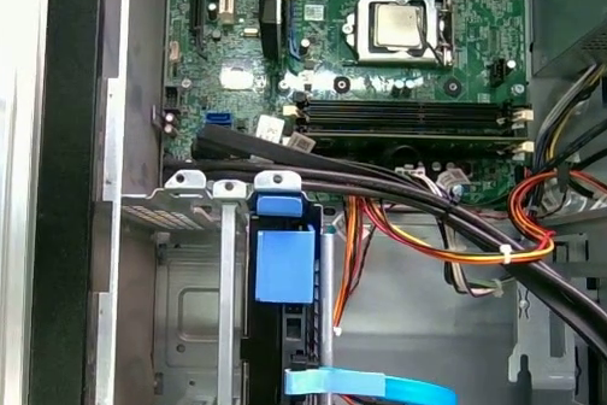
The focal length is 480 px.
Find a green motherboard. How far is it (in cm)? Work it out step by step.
Location: (218, 71)
Opposite edges: (166, 54), (524, 54)
Apparent size = 524 − 166 = 358 px
Real size ≈ 24.4 cm
Depth = focal length × real size / apparent size = 480 × 24.4 / 358 = 32.7 cm
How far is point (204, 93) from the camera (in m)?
0.32
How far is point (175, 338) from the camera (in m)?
0.32
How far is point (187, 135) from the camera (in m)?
0.32
